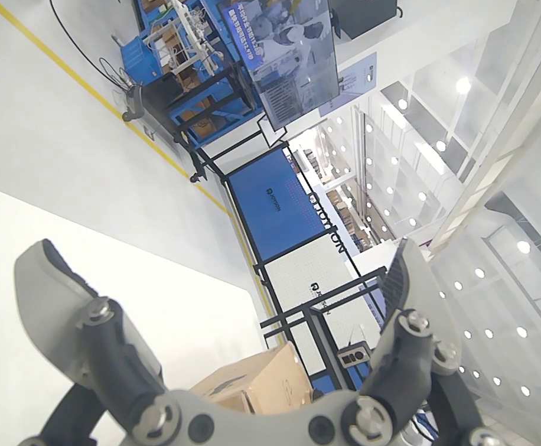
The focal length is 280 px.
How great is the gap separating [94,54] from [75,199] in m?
1.625

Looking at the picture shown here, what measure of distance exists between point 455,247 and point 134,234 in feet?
19.854

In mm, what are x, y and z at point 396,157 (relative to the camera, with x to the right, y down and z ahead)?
(2360, -1227, 5336)

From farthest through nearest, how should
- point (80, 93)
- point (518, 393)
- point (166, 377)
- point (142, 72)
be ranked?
point (518, 393) → point (142, 72) → point (80, 93) → point (166, 377)

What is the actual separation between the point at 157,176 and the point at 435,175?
4540mm

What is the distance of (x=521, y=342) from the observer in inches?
184.80

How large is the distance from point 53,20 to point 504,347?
770.9 cm

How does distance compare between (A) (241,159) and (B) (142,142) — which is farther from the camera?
(A) (241,159)

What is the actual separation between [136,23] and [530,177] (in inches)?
237.22

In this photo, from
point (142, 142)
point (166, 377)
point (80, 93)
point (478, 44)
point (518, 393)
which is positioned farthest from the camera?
point (518, 393)

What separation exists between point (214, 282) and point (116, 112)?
6.589ft

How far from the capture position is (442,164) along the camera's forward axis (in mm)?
4766

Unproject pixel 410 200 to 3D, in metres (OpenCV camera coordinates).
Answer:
(2.740, -0.440, 5.580)

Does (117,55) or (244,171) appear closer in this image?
(117,55)

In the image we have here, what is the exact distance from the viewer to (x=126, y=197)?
1.744 m

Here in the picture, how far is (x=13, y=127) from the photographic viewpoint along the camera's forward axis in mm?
1166

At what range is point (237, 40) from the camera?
2128 mm

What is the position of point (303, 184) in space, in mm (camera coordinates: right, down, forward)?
(449, -535, 3926)

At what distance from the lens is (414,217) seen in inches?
217.98

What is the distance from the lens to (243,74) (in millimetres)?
2513

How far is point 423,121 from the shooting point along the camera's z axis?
4651mm

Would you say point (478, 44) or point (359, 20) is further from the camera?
point (478, 44)

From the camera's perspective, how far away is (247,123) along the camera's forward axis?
3507mm
